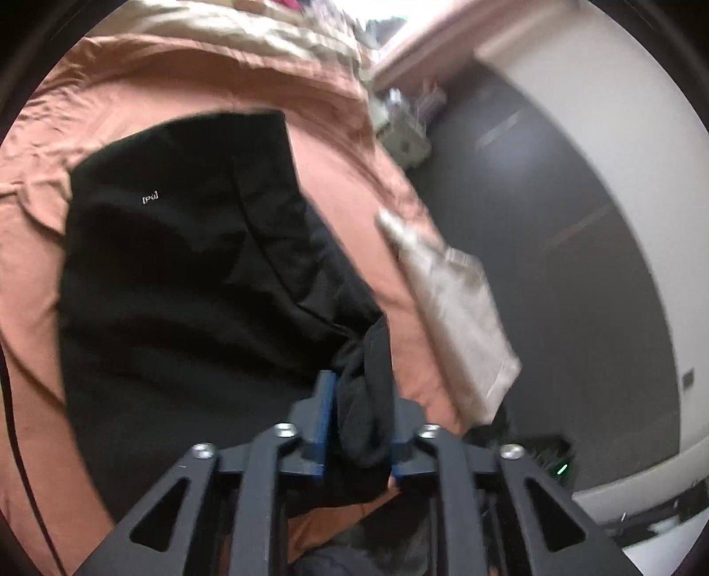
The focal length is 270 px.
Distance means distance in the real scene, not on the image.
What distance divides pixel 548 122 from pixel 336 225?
4.803 ft

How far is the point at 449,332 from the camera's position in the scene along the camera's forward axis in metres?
0.436

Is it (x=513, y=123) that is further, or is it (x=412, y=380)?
(x=513, y=123)

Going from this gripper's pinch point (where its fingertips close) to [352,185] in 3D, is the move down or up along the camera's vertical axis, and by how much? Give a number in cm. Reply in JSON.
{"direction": "up", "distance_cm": 28.0}

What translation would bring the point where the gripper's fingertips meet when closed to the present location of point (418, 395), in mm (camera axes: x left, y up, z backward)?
(-90, -94, -243)

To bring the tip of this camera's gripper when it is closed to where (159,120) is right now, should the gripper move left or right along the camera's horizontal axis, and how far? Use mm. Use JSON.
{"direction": "left", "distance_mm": 323}

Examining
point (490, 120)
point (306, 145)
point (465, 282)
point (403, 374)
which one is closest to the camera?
point (403, 374)

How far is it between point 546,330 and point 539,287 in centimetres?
22.1

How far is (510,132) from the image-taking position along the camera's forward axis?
1.103m

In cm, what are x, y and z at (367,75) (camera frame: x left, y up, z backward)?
(-6.3, 126.8, -110.3)

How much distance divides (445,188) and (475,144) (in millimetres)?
345

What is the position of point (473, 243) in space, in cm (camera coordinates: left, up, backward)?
(-64.4, 34.0, -136.7)

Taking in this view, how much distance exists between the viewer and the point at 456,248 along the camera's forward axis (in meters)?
1.443

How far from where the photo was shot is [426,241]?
0.504m

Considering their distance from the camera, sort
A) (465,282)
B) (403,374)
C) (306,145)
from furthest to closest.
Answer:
(465,282)
(306,145)
(403,374)

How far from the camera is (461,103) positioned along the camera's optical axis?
4.132 ft

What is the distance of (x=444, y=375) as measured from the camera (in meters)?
0.432

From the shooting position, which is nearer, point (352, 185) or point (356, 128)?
point (352, 185)

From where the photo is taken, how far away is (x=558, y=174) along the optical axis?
0.975 m

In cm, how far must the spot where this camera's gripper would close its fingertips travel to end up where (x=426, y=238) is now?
44.2

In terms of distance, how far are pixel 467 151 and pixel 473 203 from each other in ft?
1.082

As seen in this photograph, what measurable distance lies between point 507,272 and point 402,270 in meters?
1.053

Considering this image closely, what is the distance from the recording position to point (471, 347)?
45.2 cm

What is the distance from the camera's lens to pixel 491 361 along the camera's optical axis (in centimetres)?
48.5

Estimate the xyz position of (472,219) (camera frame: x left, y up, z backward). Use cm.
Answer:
(-64.0, 47.8, -135.7)

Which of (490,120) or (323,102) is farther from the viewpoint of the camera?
(490,120)

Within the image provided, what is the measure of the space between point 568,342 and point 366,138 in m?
1.278
